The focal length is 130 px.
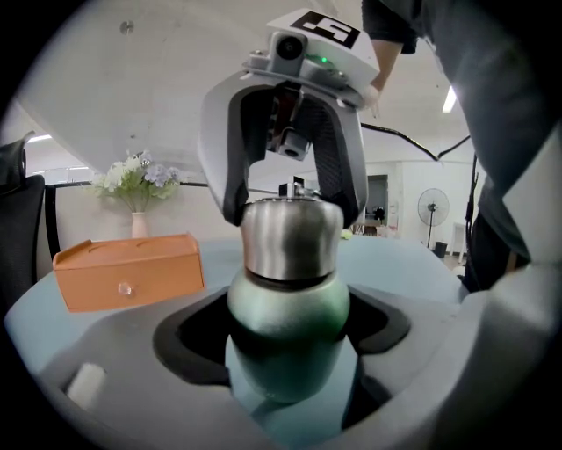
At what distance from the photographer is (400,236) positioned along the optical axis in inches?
92.57

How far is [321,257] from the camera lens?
0.068 metres

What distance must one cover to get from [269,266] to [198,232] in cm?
59.6

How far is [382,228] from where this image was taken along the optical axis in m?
2.654

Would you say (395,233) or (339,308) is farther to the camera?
(395,233)

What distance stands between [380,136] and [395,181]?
115.8 cm

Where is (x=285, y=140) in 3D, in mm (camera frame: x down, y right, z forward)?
(-91, 4, 130)

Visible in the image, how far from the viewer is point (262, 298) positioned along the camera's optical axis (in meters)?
0.067

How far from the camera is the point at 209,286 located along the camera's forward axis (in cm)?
20.9

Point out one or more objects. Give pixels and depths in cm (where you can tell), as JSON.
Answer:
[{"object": "orange drawer box", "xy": [127, 271]}, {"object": "travel cup", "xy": [290, 308], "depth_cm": 6.1}, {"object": "steel lid", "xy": [291, 239], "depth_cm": 6.2}]

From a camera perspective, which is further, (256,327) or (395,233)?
(395,233)

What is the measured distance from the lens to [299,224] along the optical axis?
60 mm

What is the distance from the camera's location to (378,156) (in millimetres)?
2498

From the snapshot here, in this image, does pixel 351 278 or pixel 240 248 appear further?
pixel 240 248

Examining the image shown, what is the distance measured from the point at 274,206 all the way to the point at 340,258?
35.9cm

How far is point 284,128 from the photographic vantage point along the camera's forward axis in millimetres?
122

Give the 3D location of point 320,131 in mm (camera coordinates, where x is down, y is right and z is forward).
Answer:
(-72, 30, 89)

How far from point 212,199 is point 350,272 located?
1.999 ft
